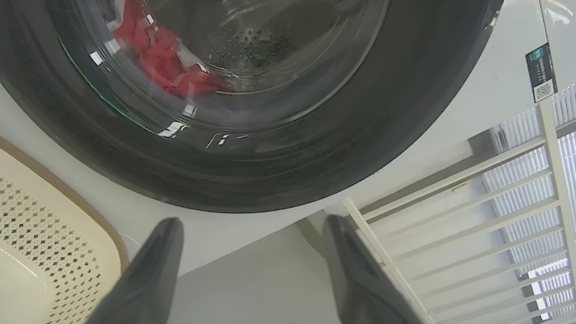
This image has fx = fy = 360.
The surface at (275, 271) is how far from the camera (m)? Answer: That's 1.188 metres.
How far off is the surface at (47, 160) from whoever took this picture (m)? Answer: It's roughly 0.435 metres from the lens.
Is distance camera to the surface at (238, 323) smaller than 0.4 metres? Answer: no
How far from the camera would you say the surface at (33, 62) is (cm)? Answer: 33.8 centimetres or so.
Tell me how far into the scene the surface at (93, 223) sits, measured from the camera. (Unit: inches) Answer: 18.7 inches, roughly.
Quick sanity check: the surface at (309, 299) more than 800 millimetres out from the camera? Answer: yes
